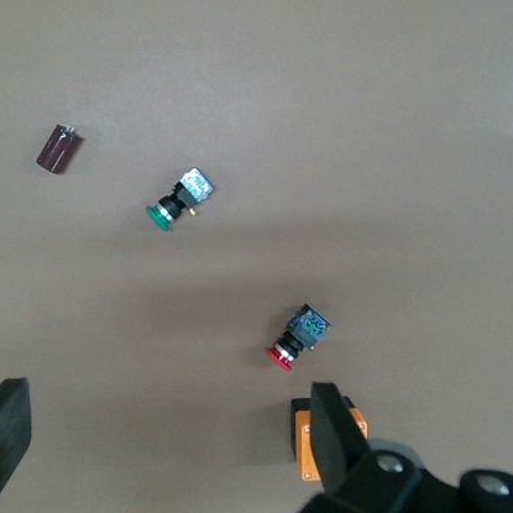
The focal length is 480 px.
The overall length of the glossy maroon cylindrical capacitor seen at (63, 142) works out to 5.5 cm.
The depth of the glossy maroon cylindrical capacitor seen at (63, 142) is 54.1 cm.
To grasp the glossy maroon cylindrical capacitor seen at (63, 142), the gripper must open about 3.3 cm.
